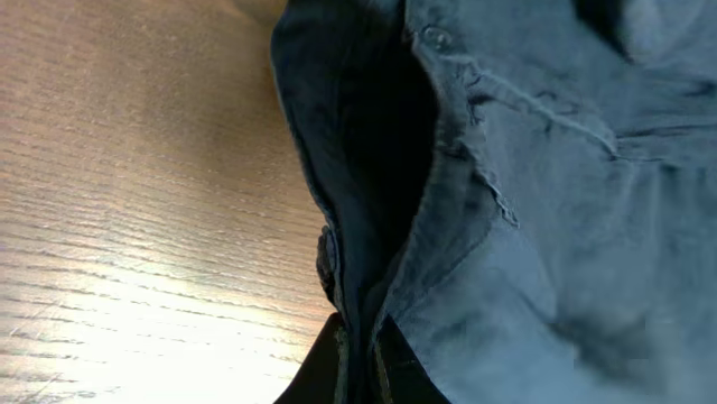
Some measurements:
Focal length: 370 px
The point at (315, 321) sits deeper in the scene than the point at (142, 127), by 0.034 meters.
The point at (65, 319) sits 0.155 meters from the camera.
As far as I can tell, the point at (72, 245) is 0.155 meters from the camera.
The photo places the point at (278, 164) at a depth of 0.185 meters.
